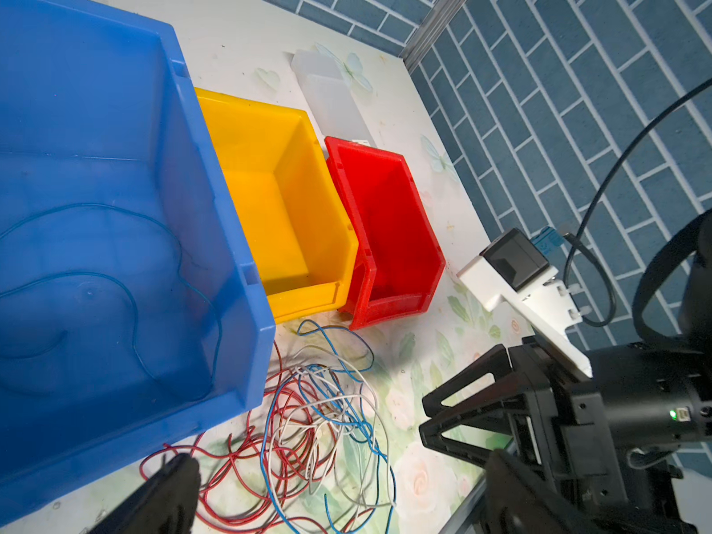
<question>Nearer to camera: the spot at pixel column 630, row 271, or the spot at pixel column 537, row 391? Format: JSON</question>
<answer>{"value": "spot at pixel column 537, row 391"}</answer>
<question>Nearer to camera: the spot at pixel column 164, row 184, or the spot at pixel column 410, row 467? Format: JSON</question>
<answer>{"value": "spot at pixel column 164, row 184"}</answer>
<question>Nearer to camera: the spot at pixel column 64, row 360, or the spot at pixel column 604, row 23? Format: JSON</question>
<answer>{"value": "spot at pixel column 64, row 360"}</answer>
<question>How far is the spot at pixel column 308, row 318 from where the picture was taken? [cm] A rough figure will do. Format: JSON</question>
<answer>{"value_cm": 28}</answer>
